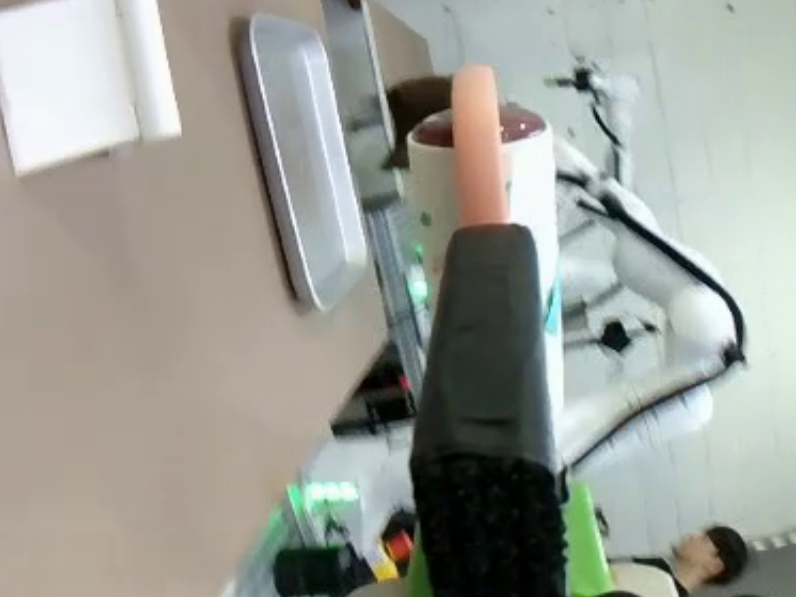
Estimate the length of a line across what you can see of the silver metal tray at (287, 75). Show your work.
Physical size ≈ 37.4 cm
Edge pixels: (274, 18), (335, 304)
Apparent size = √((335 − 274)² + (304 − 18)²) = 292 px
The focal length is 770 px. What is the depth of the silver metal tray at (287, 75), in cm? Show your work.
Distance from the camera = focal length × physical size ÷ apparent size = 770 × 37.4 ÷ 292 = 98.6 cm
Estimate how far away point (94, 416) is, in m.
0.463
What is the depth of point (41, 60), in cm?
40.0
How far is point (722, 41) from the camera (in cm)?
356.4
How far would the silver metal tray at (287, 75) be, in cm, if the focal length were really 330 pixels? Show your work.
Distance from the camera = focal length × physical size ÷ apparent size = 330 × 37.4 ÷ 292 = 42.3 cm
